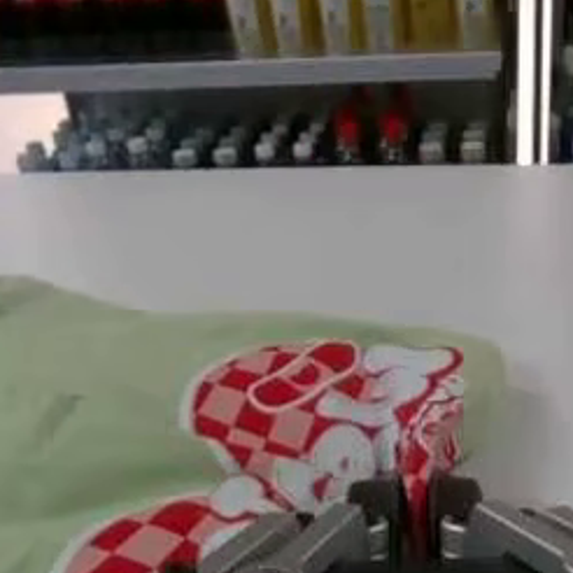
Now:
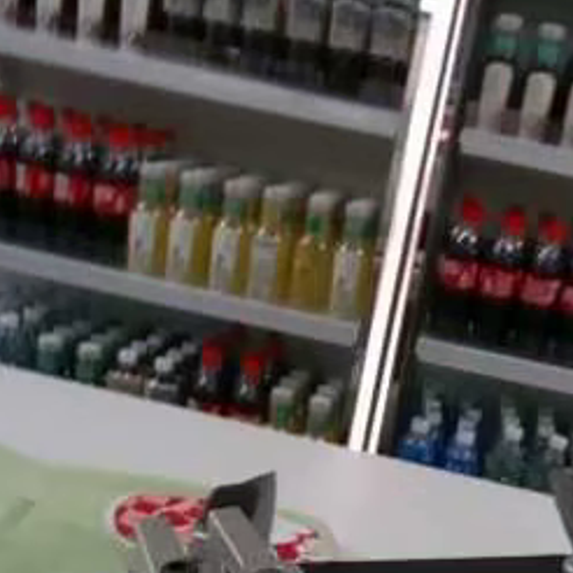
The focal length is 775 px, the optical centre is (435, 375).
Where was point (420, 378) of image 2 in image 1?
[570, 95]
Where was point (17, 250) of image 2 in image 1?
[119, 67]
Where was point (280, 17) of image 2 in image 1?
out of view
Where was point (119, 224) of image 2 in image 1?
[216, 6]
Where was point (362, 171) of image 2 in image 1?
out of view
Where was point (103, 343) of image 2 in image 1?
[235, 144]
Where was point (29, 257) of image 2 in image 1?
[132, 71]
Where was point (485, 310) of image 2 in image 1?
out of view
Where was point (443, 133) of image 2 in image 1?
out of view
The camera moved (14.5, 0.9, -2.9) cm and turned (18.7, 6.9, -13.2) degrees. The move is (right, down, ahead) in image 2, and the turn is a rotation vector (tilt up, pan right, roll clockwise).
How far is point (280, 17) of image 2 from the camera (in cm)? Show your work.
In image 1: out of view, so can't triangulate
Estimated depth ≈ 129.8 cm
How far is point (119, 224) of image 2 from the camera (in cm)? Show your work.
In image 1: (216, 6)
Lens distortion: small
With the camera's turn undone = (216, 6) rotated by (-18.7, -6.9, 13.2) degrees = (197, 228)
Parallax in x = 197 - 119 = 78 px
Pixels from centre = 197 - 435 = -238 px
Depth = (focal length · move right - pixels from centre · move ahead) / parallax = (775 · 14.5 - (-238) · (-2.9)) / 78 = (11237.5 - 690.2) / 78 = 10547.3 / 78 = 135.2 cm
